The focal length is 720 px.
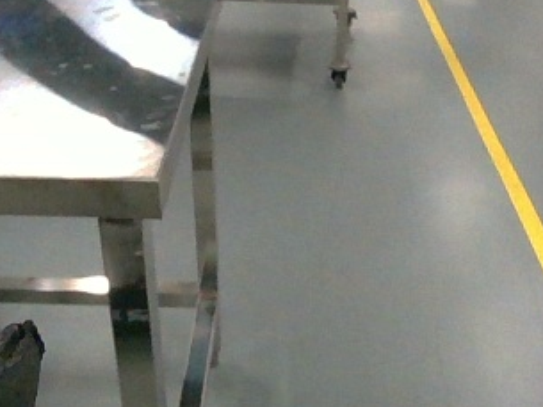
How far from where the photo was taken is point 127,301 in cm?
65.3

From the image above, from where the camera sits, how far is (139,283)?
25.29 inches

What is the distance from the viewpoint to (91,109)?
2.288ft

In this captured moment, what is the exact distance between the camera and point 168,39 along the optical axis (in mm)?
883

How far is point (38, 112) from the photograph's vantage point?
2.268 ft

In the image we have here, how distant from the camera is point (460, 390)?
57.22 inches

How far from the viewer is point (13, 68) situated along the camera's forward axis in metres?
0.80

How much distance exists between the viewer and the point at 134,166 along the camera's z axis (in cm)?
59.5

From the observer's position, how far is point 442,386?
1463mm
